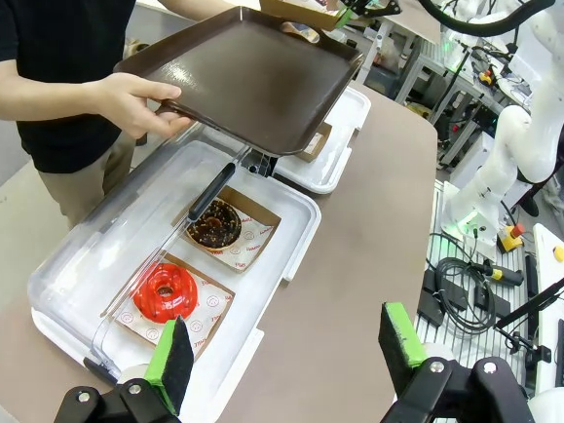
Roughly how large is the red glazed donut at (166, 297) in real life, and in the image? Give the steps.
True size ≈ 8.8 cm
Opposite edges: (147, 318), (189, 273)
Size in pixels = √((189 − 147)² + (318 − 273)²) = 62 px
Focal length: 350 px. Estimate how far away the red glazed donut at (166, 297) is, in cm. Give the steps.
Distance from the camera = focal length × true size ÷ size in pixels = 350 × 8.8 ÷ 62 = 49.7 cm
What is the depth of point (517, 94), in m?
1.768
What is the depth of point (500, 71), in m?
2.010
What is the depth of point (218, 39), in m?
0.601
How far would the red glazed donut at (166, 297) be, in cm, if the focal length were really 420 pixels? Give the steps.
Distance from the camera = focal length × true size ÷ size in pixels = 420 × 8.8 ÷ 62 = 59.6 cm
